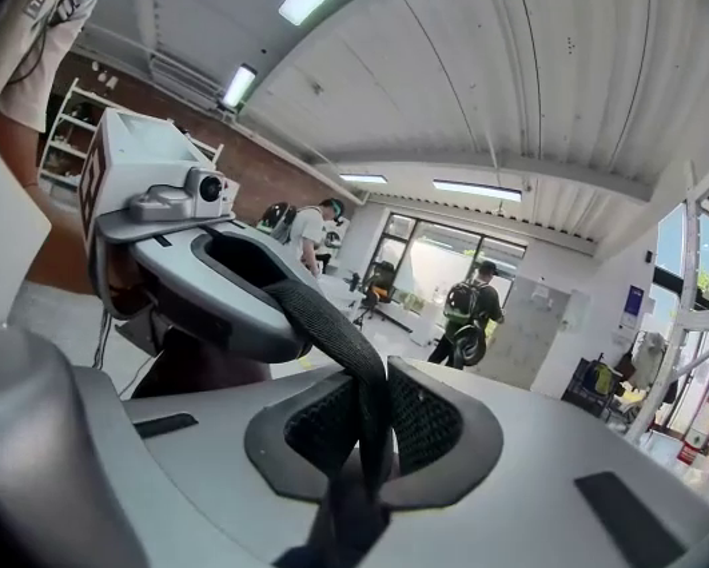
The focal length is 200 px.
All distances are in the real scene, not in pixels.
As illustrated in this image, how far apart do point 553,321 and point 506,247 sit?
69.09 inches

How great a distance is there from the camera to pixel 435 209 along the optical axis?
4.157m

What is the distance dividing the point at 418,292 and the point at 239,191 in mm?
4588

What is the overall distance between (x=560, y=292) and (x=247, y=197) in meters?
6.151

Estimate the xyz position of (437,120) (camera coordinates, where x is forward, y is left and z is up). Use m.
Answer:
(1.666, -0.870, 1.776)

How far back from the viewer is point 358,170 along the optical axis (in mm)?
4040

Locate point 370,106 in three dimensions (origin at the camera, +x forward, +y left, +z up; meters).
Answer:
(1.872, -0.137, 2.110)

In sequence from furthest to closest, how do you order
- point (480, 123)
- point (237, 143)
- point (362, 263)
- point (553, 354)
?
point (362, 263), point (237, 143), point (553, 354), point (480, 123)

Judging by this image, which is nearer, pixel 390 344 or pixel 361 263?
pixel 390 344

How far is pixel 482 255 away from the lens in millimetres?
3651

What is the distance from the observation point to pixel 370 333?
138.42 inches

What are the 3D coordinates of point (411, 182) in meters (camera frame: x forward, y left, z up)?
(3.624, -1.132, 2.041)

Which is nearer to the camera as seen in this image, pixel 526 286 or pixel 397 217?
pixel 526 286

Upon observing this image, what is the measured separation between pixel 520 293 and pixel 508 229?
1.325m

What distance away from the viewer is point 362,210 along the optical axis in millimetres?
5439

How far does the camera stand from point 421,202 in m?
4.425

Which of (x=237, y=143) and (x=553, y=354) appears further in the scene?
(x=237, y=143)

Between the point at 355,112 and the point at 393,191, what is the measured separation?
2.765 m

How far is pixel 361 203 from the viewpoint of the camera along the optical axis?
523.7 cm

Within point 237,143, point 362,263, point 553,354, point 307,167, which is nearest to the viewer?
point 553,354

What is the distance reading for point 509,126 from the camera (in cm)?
122.5

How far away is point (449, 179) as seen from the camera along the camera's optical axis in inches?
112.14

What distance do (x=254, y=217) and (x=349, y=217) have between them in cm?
253.6
